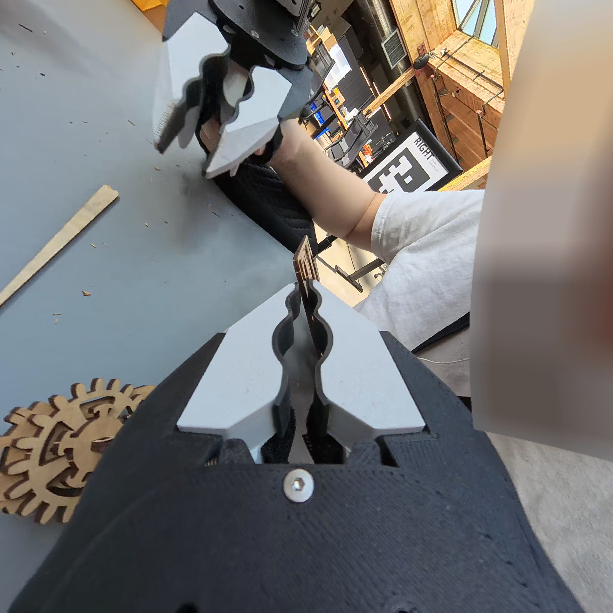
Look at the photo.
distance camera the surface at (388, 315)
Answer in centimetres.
About 32.5 centimetres from the camera.
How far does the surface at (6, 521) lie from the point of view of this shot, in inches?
About 3.2 inches from the camera.
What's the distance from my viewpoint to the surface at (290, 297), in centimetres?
It's roughly 11.7 centimetres from the lens.
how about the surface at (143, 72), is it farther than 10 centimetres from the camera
Yes
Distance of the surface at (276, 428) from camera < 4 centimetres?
No
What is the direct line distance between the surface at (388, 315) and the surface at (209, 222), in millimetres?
About 230 millimetres, straight-line.
